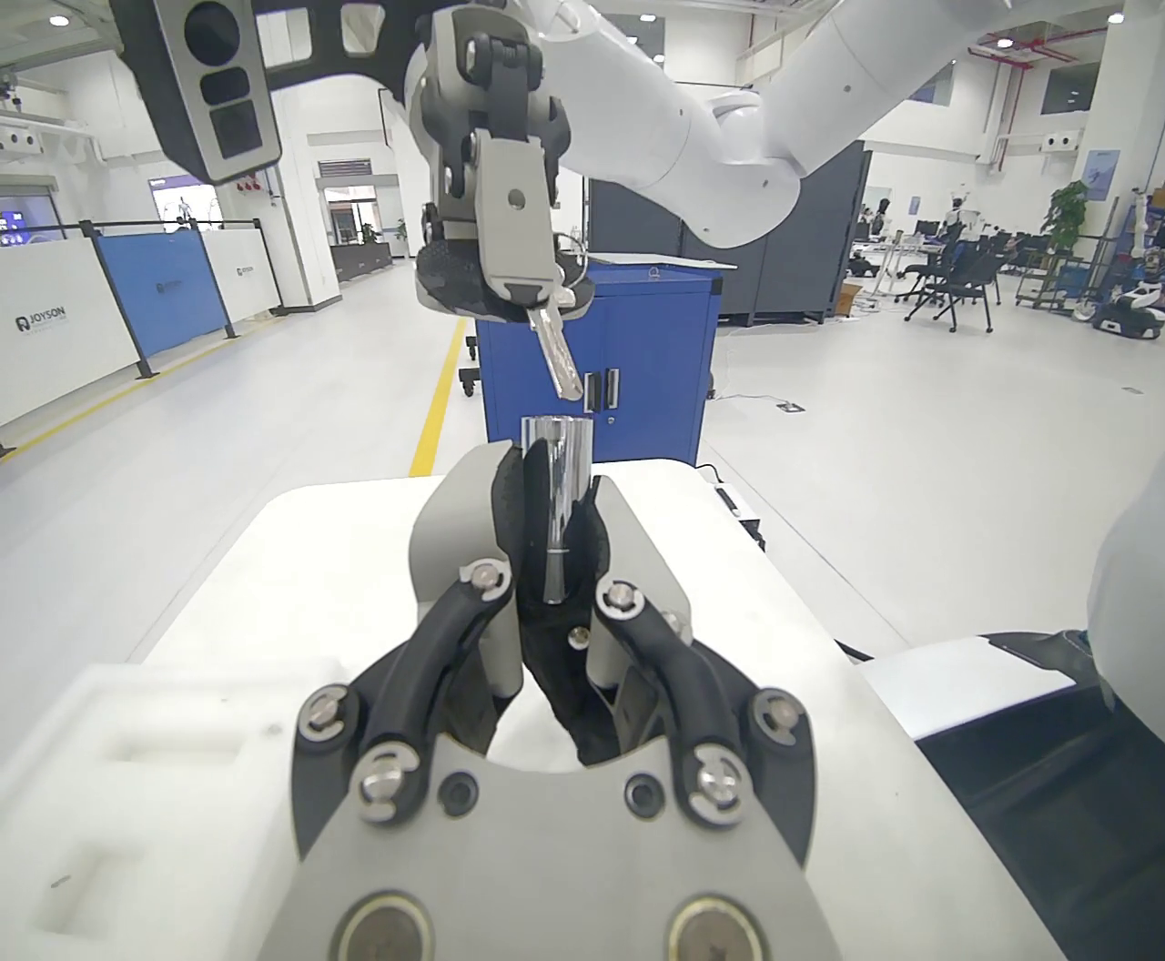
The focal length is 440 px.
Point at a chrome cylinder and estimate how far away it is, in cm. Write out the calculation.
Position in the image: (568, 439)
Opposite edges: (557, 416), (557, 602)
Size in the image = 602 − 416 = 186 px
True size ≈ 5.0 cm
Distance from the camera = focal length × true size ÷ size in the image = 440 × 5.0 ÷ 186 = 11.8 cm
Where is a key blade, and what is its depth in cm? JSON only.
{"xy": [543, 318], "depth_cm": 13.3}
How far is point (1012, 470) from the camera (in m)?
1.873
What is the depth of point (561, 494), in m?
0.117
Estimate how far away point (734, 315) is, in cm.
432.3
